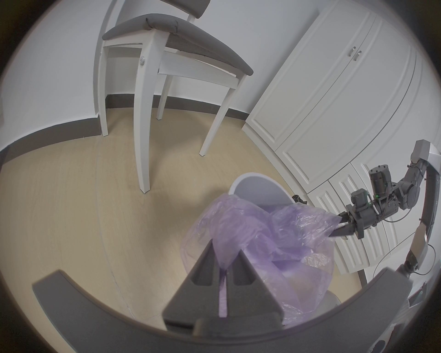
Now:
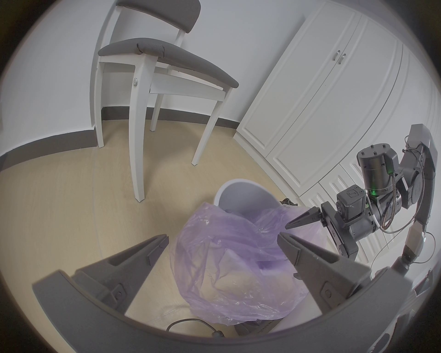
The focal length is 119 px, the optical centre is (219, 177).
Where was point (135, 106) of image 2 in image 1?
[142, 87]
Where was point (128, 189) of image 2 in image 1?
[133, 179]
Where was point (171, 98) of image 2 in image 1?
[179, 85]
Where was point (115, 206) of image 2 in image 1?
[119, 197]
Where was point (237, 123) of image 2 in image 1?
[246, 114]
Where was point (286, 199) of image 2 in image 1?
[296, 196]
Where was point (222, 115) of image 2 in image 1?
[232, 105]
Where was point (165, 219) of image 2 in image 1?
[170, 212]
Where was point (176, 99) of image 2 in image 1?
[184, 87]
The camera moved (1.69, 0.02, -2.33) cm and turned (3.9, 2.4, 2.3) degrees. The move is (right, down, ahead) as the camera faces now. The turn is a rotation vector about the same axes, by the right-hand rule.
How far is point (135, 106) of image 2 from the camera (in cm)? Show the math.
In image 1: (142, 87)
Lens distortion: too large to triangulate
Estimated depth ≈ 16.6 cm
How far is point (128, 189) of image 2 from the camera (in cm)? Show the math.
In image 1: (133, 179)
Lens distortion: too large to triangulate
Estimated depth ≈ 37.7 cm
